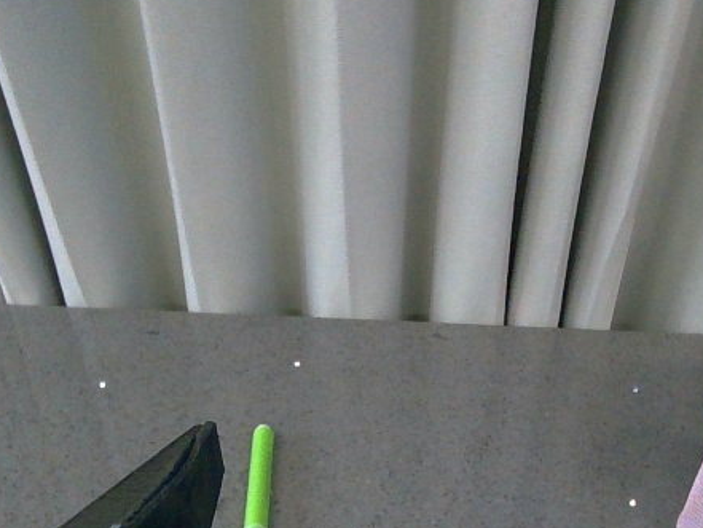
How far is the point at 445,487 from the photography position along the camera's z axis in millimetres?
451

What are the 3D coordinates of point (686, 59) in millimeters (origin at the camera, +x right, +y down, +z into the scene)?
(286, -175, 532)

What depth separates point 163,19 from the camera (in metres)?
0.531

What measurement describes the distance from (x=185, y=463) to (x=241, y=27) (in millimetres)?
527

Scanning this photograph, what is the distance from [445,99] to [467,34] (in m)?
0.065

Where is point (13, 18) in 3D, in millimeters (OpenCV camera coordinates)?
(-262, -190, 539)

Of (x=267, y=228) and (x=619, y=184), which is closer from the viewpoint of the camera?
(x=619, y=184)

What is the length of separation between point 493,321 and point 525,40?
0.279 meters

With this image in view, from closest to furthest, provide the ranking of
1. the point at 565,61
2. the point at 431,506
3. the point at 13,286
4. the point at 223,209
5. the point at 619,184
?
the point at 431,506, the point at 565,61, the point at 619,184, the point at 223,209, the point at 13,286

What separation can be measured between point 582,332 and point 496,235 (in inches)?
5.67

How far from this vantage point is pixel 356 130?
1.857 ft

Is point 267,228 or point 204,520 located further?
point 267,228

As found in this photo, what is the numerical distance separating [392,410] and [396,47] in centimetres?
30.4

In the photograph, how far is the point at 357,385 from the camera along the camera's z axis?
1.853 feet

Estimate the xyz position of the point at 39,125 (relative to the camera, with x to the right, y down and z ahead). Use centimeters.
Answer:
(-26.5, -11.7, 58.1)

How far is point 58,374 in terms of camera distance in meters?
0.584

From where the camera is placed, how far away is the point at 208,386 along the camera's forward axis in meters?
0.565

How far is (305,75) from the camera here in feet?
1.875

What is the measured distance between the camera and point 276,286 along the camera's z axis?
2.284 feet

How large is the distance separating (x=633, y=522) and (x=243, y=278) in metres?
0.432

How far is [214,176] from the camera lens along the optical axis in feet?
1.996

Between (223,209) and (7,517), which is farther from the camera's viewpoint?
(223,209)

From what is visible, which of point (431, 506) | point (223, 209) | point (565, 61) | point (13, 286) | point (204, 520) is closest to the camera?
point (204, 520)
